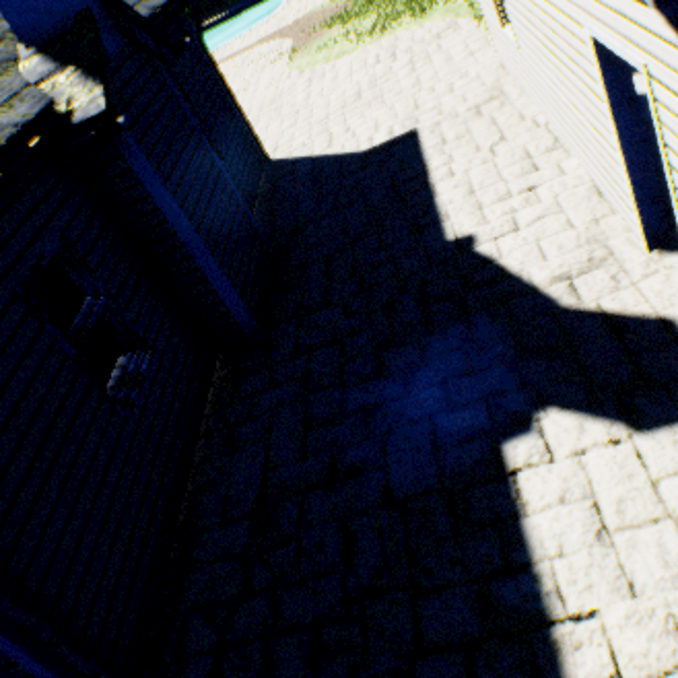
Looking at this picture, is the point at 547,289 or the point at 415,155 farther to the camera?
the point at 415,155

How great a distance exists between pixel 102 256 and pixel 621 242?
5097mm

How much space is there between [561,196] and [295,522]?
181 inches

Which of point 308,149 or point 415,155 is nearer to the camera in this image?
point 415,155

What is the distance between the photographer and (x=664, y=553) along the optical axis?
418cm

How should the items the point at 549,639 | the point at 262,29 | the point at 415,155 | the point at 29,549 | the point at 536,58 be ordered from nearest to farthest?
the point at 549,639 < the point at 29,549 < the point at 536,58 < the point at 415,155 < the point at 262,29

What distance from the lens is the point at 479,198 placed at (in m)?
8.17

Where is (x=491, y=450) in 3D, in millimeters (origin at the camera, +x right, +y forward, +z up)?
(1185, 5296, -839)

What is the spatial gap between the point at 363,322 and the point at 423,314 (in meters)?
0.72

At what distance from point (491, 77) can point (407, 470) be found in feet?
26.4

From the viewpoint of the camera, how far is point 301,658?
474cm

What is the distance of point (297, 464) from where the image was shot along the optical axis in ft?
20.1

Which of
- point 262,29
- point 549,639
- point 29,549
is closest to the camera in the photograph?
point 549,639

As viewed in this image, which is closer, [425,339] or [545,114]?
[425,339]

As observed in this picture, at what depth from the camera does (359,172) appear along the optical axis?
10.4m

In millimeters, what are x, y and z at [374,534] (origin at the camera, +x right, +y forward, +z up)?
(262, 5213, -1458)

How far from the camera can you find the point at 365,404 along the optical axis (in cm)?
632

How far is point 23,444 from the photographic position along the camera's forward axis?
15.8ft

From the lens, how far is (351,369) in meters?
6.80

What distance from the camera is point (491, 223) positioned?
7.63m

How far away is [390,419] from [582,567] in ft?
6.96

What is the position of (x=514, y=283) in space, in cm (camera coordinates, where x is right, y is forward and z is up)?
(176, 666, 59)

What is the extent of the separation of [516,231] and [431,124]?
4043 millimetres
